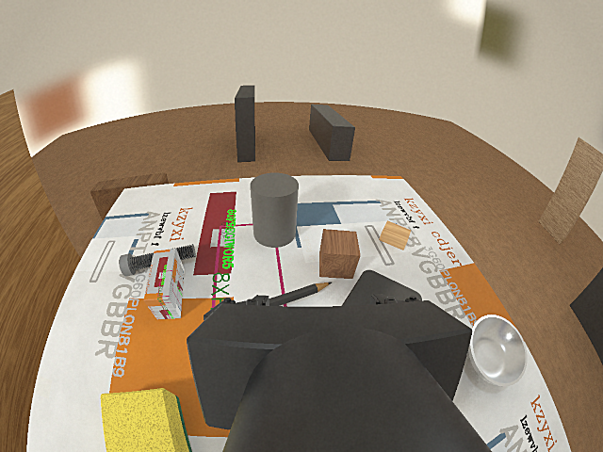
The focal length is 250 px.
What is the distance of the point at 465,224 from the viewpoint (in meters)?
1.53

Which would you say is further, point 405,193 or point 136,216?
point 405,193

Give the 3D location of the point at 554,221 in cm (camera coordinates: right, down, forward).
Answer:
(245.7, -4.1, 148.3)

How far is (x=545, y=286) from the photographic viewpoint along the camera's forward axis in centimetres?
106.0

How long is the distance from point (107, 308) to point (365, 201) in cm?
38.0

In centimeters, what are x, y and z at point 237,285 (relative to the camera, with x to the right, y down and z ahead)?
(-6.5, 6.1, 24.1)

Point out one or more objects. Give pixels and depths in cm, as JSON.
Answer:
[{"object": "bolt", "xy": [145, 261], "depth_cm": 23.1}, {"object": "sponge", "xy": [143, 422], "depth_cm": 10.4}, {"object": "box", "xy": [165, 284], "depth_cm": 19.2}, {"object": "cube", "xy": [338, 253], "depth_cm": 23.5}, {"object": "bowl", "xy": [497, 351], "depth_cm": 17.6}, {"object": "cylinder", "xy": [274, 208], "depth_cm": 25.2}]

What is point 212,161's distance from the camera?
2001mm

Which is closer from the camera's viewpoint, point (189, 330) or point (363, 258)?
point (189, 330)

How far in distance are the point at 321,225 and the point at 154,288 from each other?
0.711 feet

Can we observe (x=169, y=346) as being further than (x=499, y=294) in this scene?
No

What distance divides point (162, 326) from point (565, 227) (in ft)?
9.38

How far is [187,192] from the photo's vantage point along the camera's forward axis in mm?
370

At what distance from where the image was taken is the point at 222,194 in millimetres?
370

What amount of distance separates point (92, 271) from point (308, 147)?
2.30 m

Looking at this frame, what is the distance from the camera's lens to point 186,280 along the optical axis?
240mm

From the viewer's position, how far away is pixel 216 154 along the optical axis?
2113 millimetres

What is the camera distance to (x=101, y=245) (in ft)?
0.86
